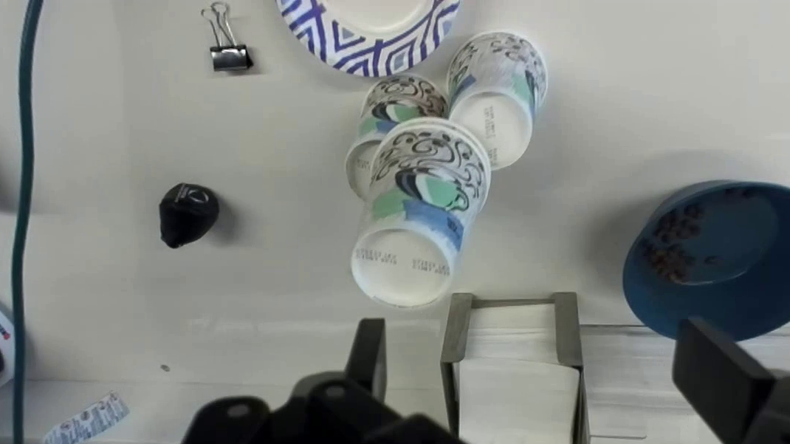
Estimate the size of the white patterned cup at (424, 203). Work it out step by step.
Real size ≈ 12.9 cm
Edge pixels: (400, 306), (444, 119)
Size in the image = sqrt((444 - 400)^2 + (306 - 119)^2) = 192 px
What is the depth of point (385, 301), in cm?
34.9
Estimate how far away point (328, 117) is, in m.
0.520
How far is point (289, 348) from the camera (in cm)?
71.8
